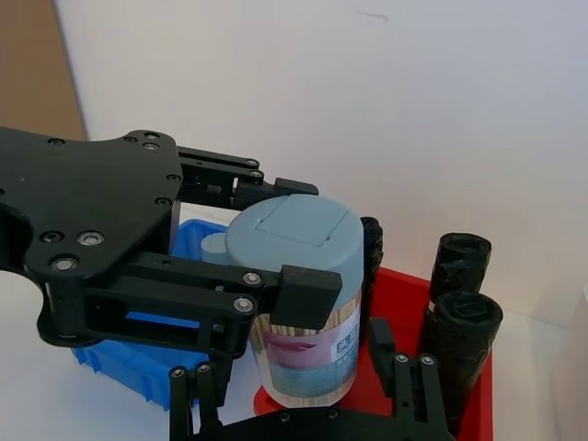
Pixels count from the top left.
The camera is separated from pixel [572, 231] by 428 millimeters.
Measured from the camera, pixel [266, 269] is 106 millimeters away.
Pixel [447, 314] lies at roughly 259 millimeters from the camera.
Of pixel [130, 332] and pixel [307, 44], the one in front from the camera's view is pixel [130, 332].
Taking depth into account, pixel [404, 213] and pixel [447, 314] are 276 millimeters apart.
